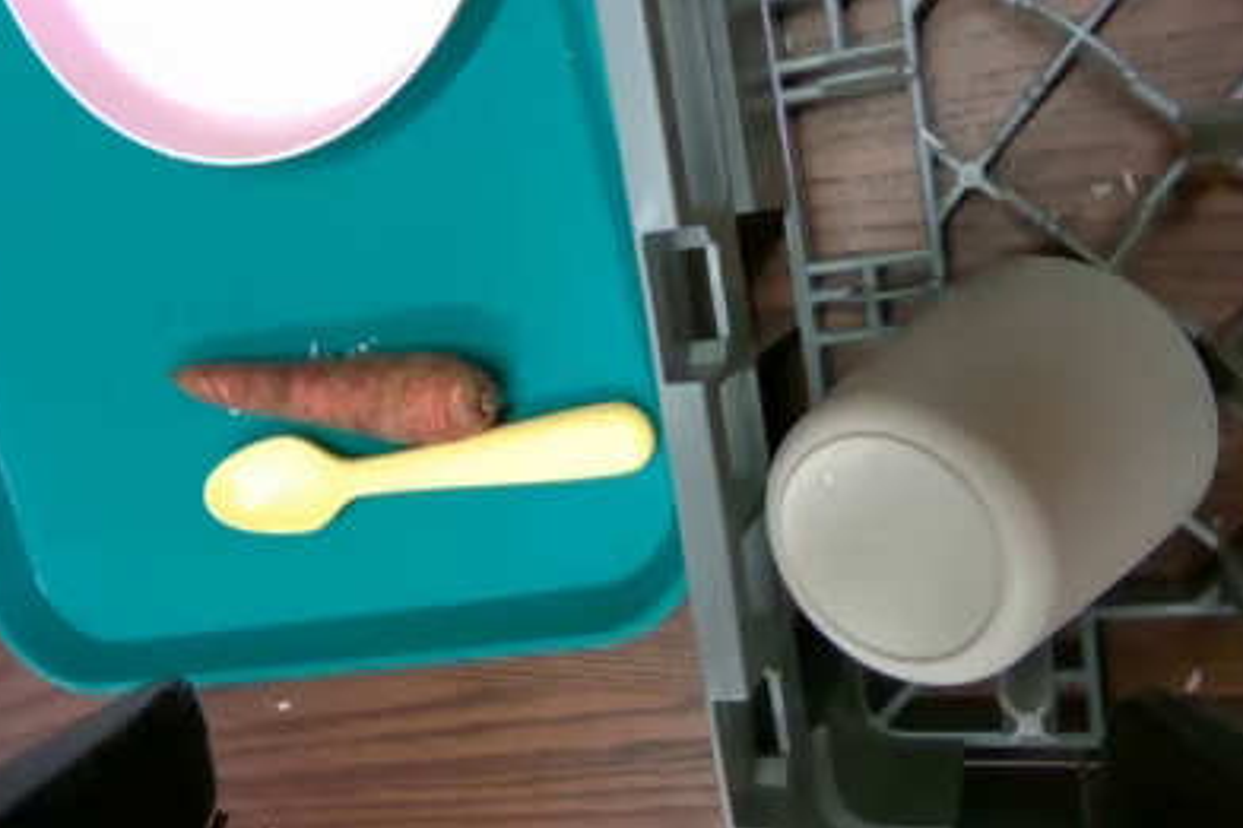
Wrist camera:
Prompt: Suppose the white cup @ (x=994, y=464) is dragged straight away from the carrot stick @ (x=416, y=398). Which way does it move in the camera's view, left or right?
Response: right

Prompt: Using a depth slice that isolates whichever of the white cup @ (x=994, y=464) and the carrot stick @ (x=416, y=398) is nearer, would the slice exclude the carrot stick @ (x=416, y=398)?
Response: yes

Prompt: To guard the carrot stick @ (x=416, y=398) against a sideways collision with the white cup @ (x=994, y=464), on which side of the carrot stick @ (x=416, y=398) should a bumper go, left or right?
Response: right

Prompt: If the carrot stick @ (x=416, y=398) and the white cup @ (x=994, y=464) were towed in a line straight toward the camera, would the white cup @ (x=994, y=464) be in front?
Response: yes

